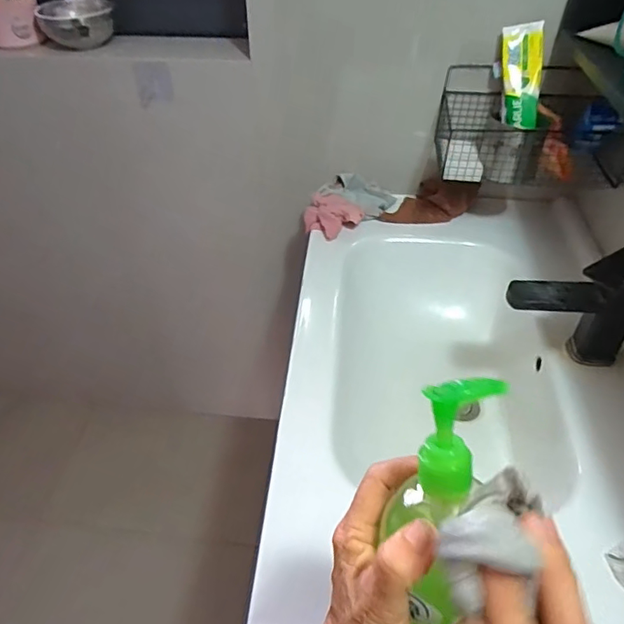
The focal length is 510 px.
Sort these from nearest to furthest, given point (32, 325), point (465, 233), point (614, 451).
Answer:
1. point (614, 451)
2. point (465, 233)
3. point (32, 325)

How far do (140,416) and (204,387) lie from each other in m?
0.240

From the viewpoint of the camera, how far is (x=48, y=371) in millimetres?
1732

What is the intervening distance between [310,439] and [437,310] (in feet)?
1.183

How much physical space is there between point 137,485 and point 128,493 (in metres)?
0.036

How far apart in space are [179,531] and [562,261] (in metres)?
1.295

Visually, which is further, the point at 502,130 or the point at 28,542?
the point at 28,542

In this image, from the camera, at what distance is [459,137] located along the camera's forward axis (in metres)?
0.810

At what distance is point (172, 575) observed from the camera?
147.2 cm

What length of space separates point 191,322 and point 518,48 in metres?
1.137

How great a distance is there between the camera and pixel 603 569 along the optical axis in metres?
0.510

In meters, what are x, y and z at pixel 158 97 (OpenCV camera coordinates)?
(-0.312, -0.436, 1.038)

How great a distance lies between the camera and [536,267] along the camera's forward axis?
866mm

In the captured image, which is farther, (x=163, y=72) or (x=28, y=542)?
(x=28, y=542)

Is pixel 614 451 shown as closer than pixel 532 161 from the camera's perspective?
Yes

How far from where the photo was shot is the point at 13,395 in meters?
1.638

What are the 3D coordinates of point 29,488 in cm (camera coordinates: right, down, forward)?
(-88.2, 55.2, 154.4)

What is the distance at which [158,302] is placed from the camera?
5.181 feet

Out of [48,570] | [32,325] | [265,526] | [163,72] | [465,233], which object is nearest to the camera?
[265,526]

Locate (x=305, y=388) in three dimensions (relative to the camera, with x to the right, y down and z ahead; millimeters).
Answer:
(-9, 100, 668)

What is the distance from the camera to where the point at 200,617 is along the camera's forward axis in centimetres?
141.7

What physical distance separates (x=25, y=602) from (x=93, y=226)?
3.615 ft

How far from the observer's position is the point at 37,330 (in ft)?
5.698
